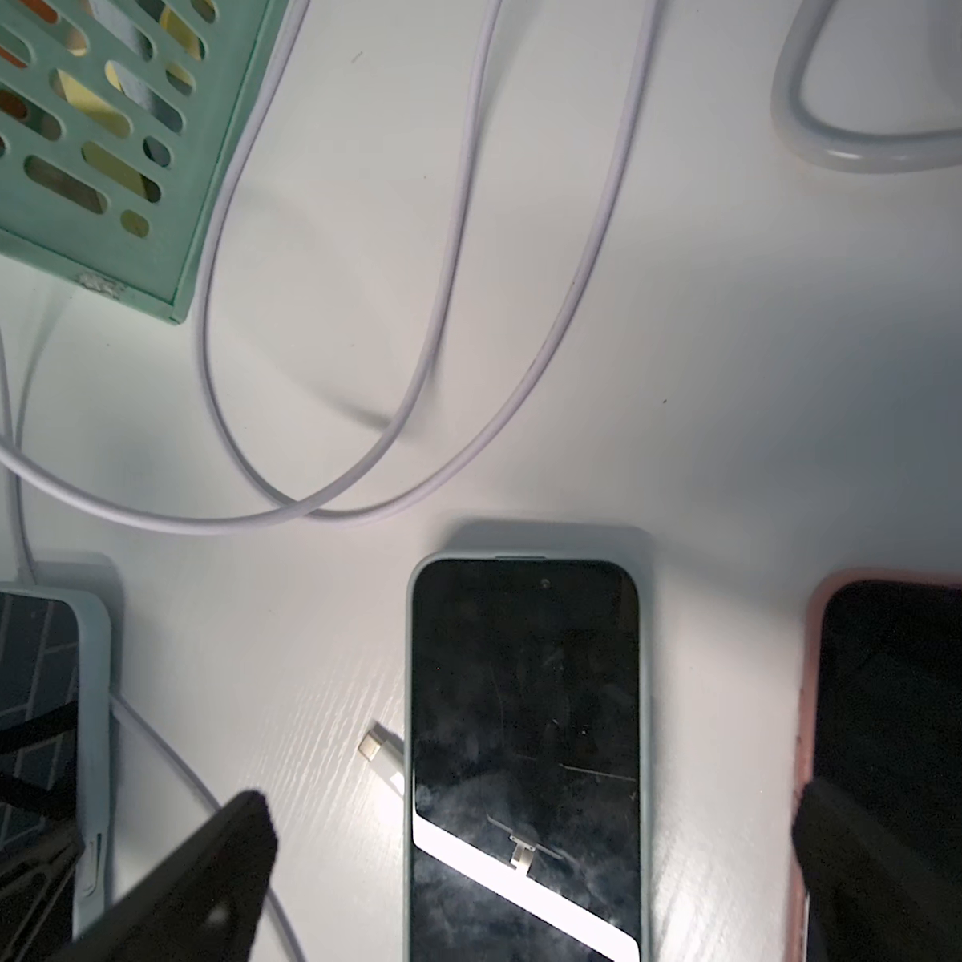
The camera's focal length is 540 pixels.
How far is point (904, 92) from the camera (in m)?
0.150
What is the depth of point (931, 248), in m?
0.147
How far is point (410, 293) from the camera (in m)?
0.189
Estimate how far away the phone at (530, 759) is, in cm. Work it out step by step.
Actual span: about 7.4 cm
Edge pixels: (406, 759), (645, 759)
Span in the image = 645 - 406 = 239 px
Distance = focal length * actual span / span in the image = 540 * 7.4 / 239 = 16.7 cm
